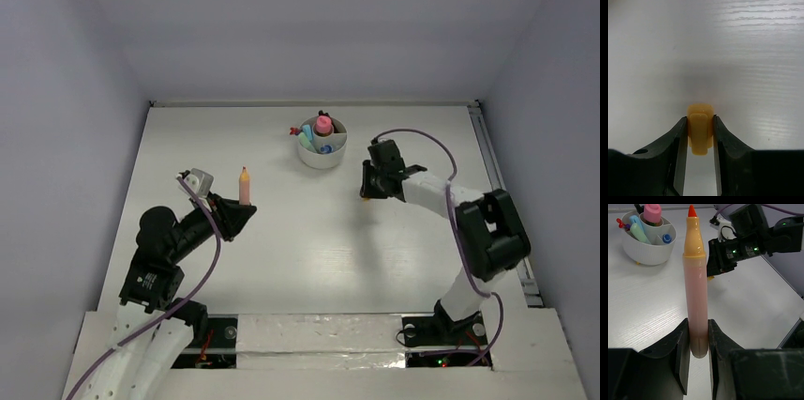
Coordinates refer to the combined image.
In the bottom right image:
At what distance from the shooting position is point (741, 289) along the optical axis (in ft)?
1.97

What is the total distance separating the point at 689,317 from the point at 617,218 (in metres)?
0.37

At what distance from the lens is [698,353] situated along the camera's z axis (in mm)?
113

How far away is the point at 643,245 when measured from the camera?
405 mm

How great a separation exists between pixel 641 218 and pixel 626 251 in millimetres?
98

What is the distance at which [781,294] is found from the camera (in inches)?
26.97

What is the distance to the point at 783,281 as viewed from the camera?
74.4cm

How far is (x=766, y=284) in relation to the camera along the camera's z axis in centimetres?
67.9

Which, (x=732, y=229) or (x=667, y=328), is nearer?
(x=667, y=328)

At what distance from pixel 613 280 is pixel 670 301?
15.7 centimetres

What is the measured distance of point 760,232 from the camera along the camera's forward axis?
0.35 metres

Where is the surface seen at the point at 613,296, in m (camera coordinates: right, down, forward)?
(-0.231, -0.014, 0.397)

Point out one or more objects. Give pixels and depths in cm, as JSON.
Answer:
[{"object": "uncapped orange marker", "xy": [695, 285], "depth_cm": 9.9}, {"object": "pink-capped marker", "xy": [651, 212], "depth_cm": 39.5}]

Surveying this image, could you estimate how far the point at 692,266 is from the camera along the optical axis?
9.4 centimetres

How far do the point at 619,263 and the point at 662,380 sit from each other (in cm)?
48.2

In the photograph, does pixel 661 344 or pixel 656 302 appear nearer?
pixel 661 344

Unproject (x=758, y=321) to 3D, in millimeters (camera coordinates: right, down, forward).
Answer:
(178, 68, 544)
